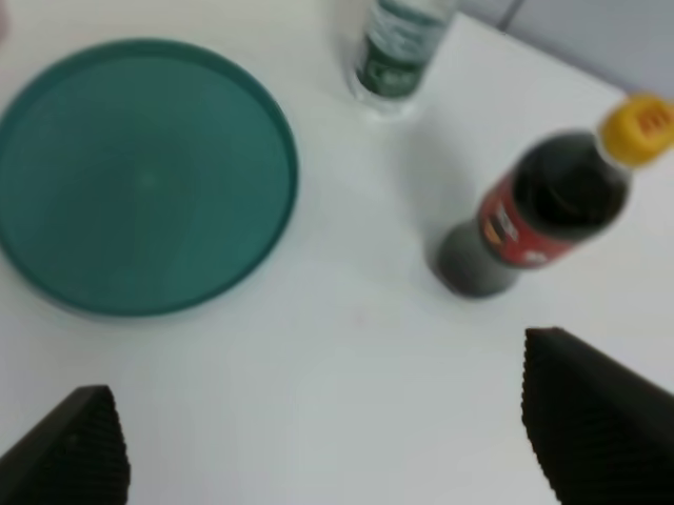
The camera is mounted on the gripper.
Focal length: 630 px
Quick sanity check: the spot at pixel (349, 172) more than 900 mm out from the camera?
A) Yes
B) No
B)
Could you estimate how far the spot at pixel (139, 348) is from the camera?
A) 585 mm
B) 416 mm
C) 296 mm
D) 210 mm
B)
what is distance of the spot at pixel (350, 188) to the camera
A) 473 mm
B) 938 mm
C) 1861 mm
A)
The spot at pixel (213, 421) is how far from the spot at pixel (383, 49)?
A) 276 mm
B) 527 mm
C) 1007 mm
A)
